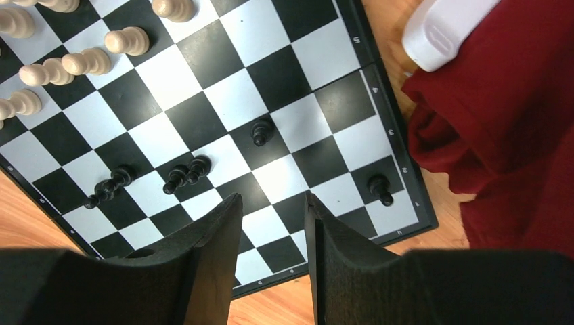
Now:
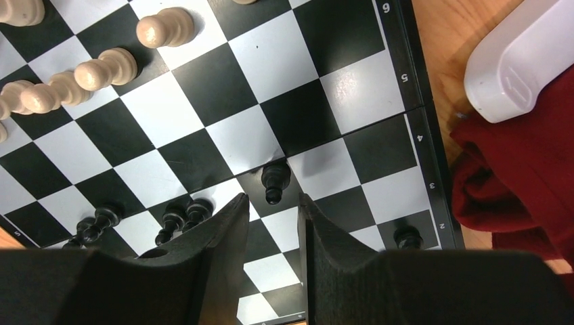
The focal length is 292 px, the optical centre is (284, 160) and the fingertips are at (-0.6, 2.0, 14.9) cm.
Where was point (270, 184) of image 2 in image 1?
[257, 134]
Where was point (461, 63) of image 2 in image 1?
[401, 29]
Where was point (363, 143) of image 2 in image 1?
[330, 97]
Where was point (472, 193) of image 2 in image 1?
[422, 133]
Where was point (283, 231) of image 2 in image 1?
[271, 183]
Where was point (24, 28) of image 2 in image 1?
[62, 14]
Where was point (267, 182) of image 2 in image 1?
[255, 134]
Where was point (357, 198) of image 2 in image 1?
[330, 147]
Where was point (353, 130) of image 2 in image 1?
[321, 86]
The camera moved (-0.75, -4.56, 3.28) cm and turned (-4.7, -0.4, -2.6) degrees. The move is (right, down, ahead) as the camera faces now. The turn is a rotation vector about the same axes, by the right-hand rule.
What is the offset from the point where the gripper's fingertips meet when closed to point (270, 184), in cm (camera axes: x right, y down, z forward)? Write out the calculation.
In image 1: (257, 134)
Lens distortion: small
Corrected for the turn = (257, 134) rotated by (4.7, 0.4, 2.6) degrees = (261, 108)
Disparity in y = 108 − 184 = -76 px
Pixels from centre = 108 − 160 = -52 px
Depth = (focal length × move down − pixels from centre × move ahead) ÷ disparity = (292 × (-4.56) − (-52) × 3.28) ÷ (-76) = (-1331.52 − (-170.56)) ÷ (-76) = -1160.96 ÷ (-76) = 15.3 cm
Right of the camera = (x − centre x) × depth ÷ focal length = (270 − 284) × 15.3 ÷ 292 = -0.7 cm
Down from the camera = (y − centre y) × depth ÷ focal length = (184 − 160) × 15.3 ÷ 292 = 1.3 cm
Offset = (right, down, depth) − fingertips = (-0.7, 1.3, 15.3) − (-0.6, 2.0, 14.9) = (-0.1, -0.7, 0.4) cm
Between the fingers? maybe
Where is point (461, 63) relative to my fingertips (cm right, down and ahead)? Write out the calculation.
In image 1: (401, 29)
Lens distortion: small
Corrected for the turn = (401, 29) rotated by (4.7, 0.4, 2.6) degrees = (415, 4)
Disparity in y = 4 − 63 = -59 px
Pixels from centre = 4 − 160 = -156 px
Depth = (focal length × move down − pixels from centre × move ahead) ÷ disparity = (292 × (-4.56) − (-156) × 3.28) ÷ (-59) = (-1331.52 − (-511.68)) ÷ (-59) = -819.84 ÷ (-59) = 13.9 cm
Right of the camera = (x − centre x) × depth ÷ focal length = (461 − 284) × 13.9 ÷ 292 = 8.4 cm
Down from the camera = (y − centre y) × depth ÷ focal length = (63 − 160) × 13.9 ÷ 292 = -4.6 cm
Offset = (right, down, depth) − fingertips = (8.4, -4.6, 13.9) − (-0.6, 2.0, 14.9) = (9.0, -6.6, -1.0) cm
Between the fingers? no
